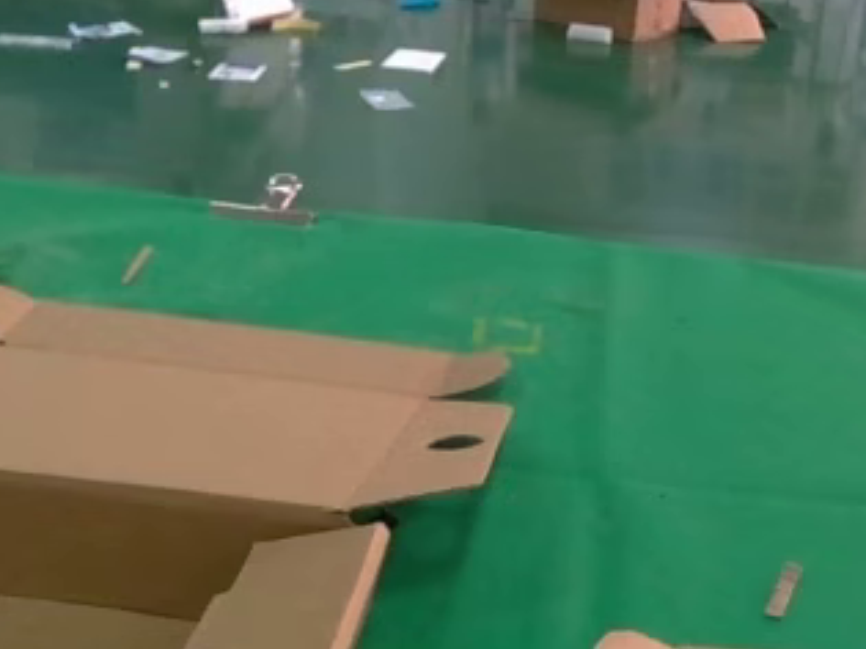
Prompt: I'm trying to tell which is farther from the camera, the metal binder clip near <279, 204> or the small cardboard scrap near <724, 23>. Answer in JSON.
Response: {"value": "small cardboard scrap"}

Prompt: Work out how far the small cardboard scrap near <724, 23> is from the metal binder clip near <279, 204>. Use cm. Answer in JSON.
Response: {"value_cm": 382.7}

